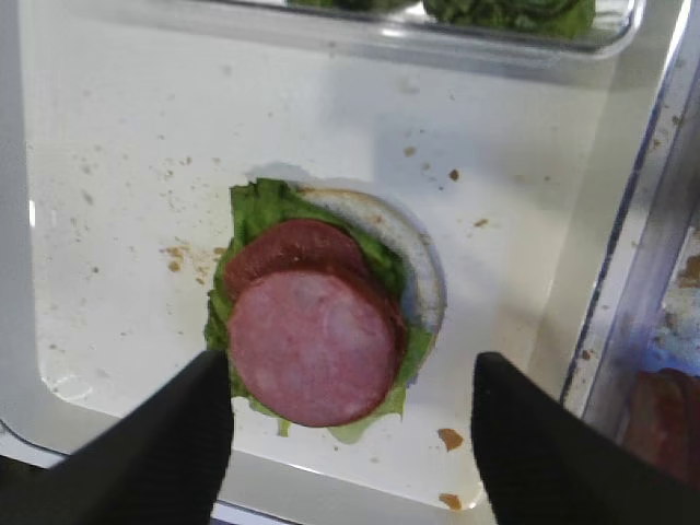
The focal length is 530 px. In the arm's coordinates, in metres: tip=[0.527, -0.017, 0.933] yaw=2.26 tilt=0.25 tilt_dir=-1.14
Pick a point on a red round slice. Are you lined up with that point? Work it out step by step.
Red round slice: pixel (314, 352)
Going straight down, the gripper lands at: (409, 259)
Error right in the image ≈ -0.029 m
Error up in the image ≈ -0.028 m
Image right, in the arm's axes = (cos(yaw), sin(yaw)) = (cos(2.26), sin(2.26)) = (-0.636, 0.772)
Image up, in the arm's axes = (-sin(yaw), cos(yaw)) = (-0.772, -0.636)
Move = error right × image right + error up × image up = -0.029 × (-0.636, 0.772) + (-0.028) × (-0.772, -0.636) = (0.040, -0.005) m
Goal = tip + move = (0.527, -0.017) + (0.040, -0.005) = (0.567, -0.022) m
Distance to move = √(0.040² + (-0.005)²) = 0.040 m
Lined up (within 0.02 m)? 0.040 ≥ 0.02, so no
